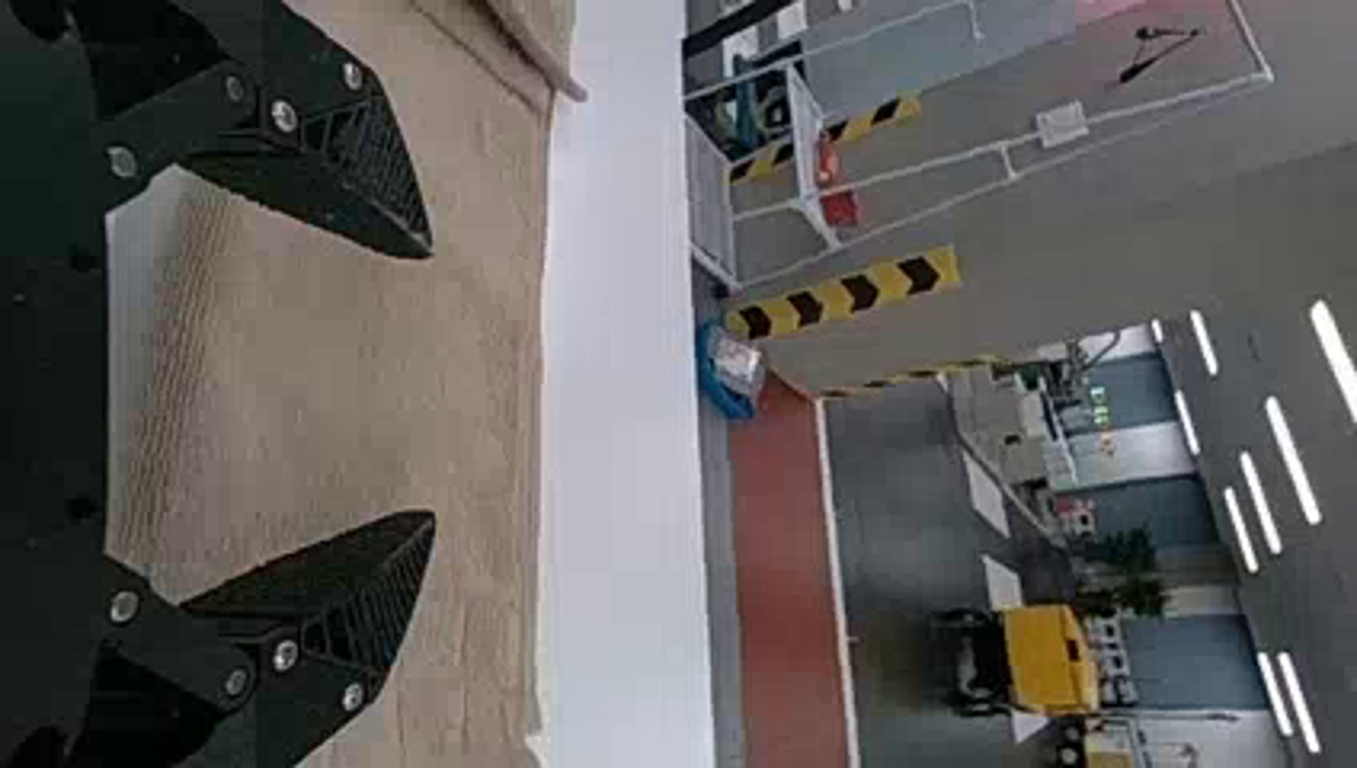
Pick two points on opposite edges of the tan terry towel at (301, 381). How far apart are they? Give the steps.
Real size ≈ 15.2 cm
Endpoints: (151, 379), (535, 386)
Size in the image = sqrt((535 - 151)^2 + (386 - 379)^2) = 384 px
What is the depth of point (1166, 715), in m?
12.114
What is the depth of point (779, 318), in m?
2.395
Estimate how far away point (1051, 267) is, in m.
2.089
